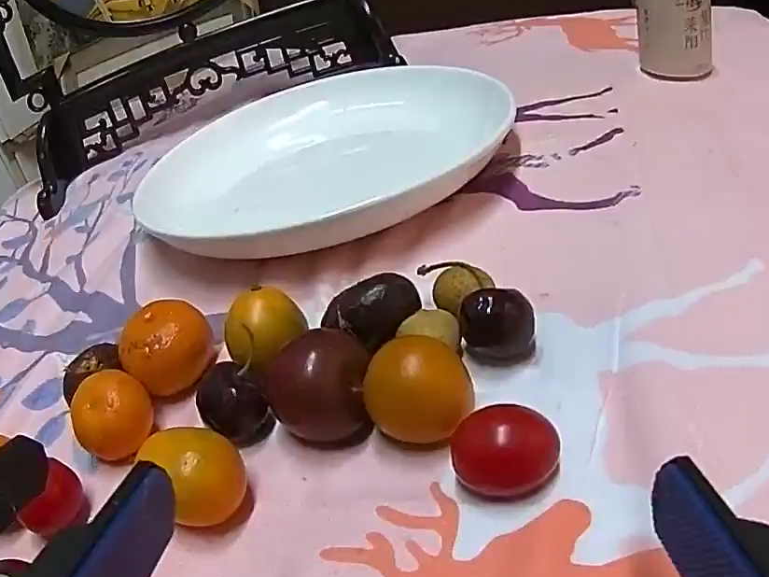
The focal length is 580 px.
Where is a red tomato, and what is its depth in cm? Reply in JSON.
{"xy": [506, 451], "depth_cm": 16.3}
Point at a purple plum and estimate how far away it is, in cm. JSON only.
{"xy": [321, 388], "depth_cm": 19.1}
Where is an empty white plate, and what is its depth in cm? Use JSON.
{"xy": [277, 244], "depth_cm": 27.0}
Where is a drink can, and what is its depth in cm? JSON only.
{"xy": [676, 21], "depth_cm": 38.2}
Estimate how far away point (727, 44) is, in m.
0.464
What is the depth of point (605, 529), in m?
0.154
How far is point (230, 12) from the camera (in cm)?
115.2
